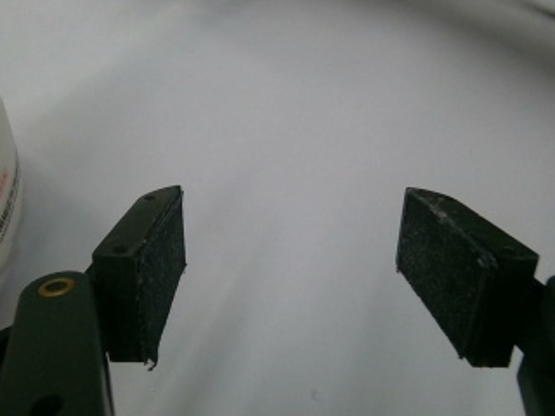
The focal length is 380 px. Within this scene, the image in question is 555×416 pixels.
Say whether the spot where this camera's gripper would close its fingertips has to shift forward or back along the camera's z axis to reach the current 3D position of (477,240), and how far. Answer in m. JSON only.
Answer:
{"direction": "back", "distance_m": 0.035}

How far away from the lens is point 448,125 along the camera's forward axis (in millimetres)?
254

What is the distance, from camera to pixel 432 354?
18.3 cm

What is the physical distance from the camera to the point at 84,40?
0.222 meters

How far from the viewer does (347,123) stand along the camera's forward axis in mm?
237

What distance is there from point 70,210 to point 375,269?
154 mm

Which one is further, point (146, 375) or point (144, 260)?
point (146, 375)

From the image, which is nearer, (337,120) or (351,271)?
(351,271)

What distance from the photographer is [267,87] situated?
0.236 metres

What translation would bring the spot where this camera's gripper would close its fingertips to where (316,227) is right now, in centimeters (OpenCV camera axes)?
(1.7, 0.8, 8.7)

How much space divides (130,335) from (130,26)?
22.6cm

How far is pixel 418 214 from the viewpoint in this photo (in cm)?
9.7

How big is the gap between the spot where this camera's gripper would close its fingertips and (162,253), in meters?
0.041

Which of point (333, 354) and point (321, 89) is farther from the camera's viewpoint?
point (321, 89)

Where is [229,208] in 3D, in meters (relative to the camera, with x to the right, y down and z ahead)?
(-0.025, 0.000, 0.193)

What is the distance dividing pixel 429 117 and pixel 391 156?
0.156ft

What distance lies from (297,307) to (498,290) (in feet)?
0.375

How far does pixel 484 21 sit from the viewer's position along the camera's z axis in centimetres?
31.2

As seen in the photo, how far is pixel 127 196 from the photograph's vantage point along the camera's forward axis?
0.183 m

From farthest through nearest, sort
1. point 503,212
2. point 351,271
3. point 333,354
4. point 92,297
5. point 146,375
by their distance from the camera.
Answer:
point 503,212 → point 351,271 → point 333,354 → point 146,375 → point 92,297

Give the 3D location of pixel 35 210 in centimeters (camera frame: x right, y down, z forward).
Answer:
(-11.4, 0.1, 17.0)

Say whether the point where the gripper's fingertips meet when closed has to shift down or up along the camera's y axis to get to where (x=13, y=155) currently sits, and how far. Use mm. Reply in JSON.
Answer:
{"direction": "up", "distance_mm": 24}

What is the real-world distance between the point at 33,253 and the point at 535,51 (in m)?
0.374

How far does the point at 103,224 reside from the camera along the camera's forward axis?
174 mm

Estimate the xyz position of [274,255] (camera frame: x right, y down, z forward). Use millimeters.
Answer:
(-2, 24, 187)

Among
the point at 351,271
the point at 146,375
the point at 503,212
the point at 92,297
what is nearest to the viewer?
the point at 92,297

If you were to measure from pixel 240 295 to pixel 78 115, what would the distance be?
0.131 m
